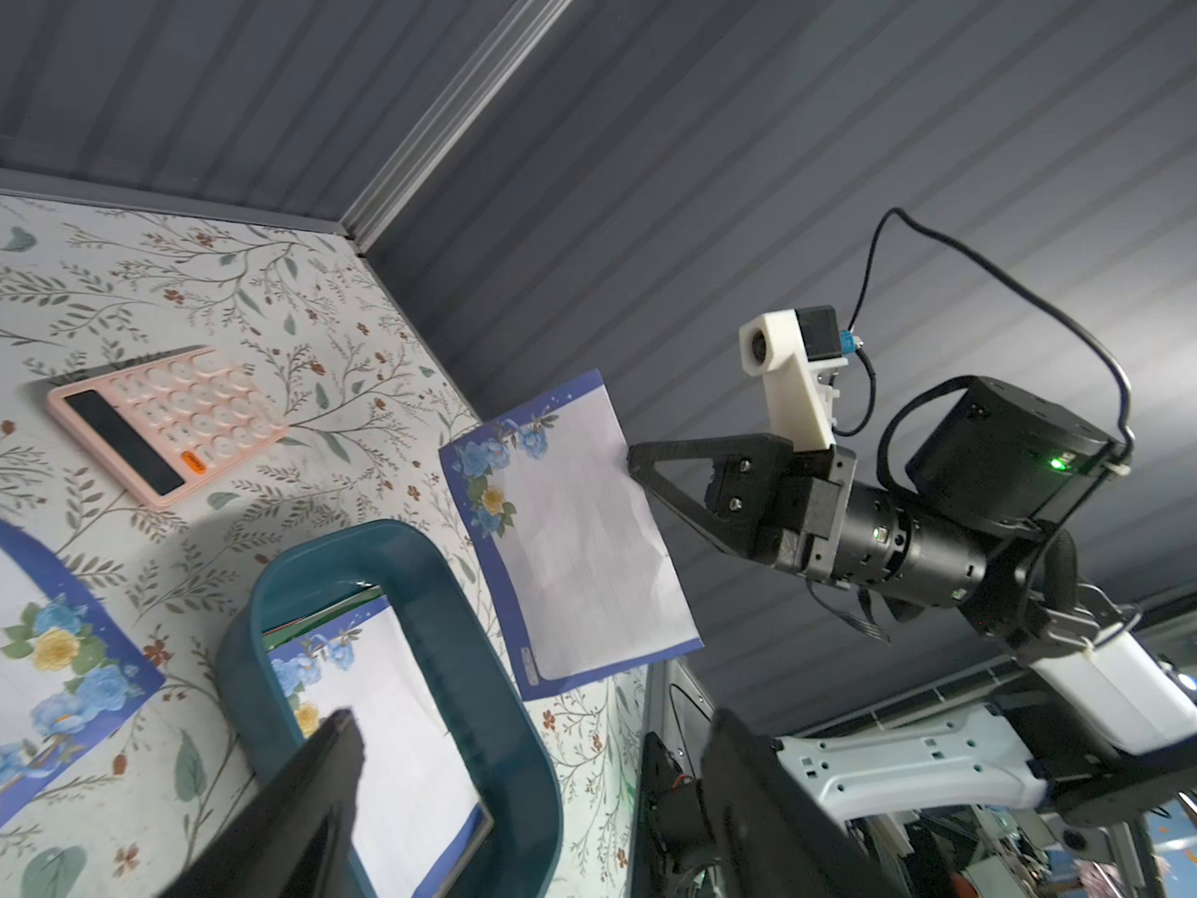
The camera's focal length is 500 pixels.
[request] Jaw opening for the stationery paper near (592, 612) in millimetres?
[reply] Something like 106 mm.
